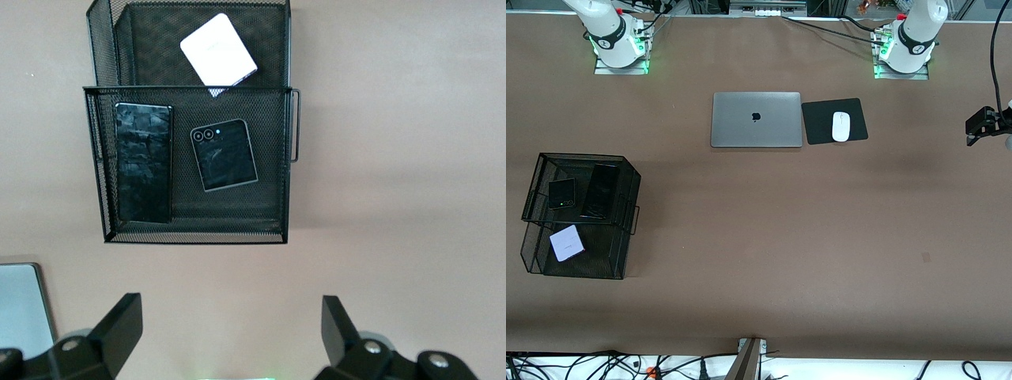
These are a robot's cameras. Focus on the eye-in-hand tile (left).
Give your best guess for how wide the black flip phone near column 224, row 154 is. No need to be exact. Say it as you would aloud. Seven centimetres
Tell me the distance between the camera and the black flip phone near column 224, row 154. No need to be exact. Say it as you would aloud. Thirty-nine centimetres
